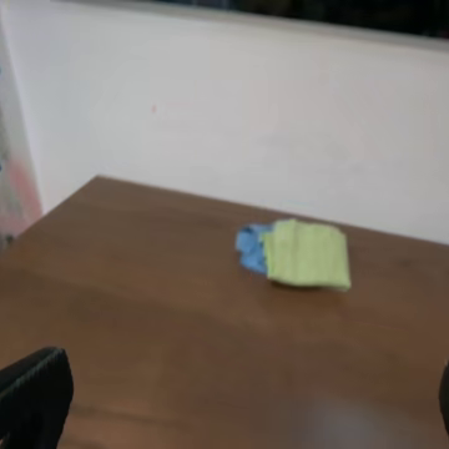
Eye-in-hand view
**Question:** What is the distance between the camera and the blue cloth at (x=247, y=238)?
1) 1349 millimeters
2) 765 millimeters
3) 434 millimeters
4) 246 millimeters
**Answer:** 2

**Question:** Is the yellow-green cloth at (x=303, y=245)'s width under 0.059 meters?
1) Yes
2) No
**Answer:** 2

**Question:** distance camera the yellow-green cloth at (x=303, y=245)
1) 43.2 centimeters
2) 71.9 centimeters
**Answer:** 2

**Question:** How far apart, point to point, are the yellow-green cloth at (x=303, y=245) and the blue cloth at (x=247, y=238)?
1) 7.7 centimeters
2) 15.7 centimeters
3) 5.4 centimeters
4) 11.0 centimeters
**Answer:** 4

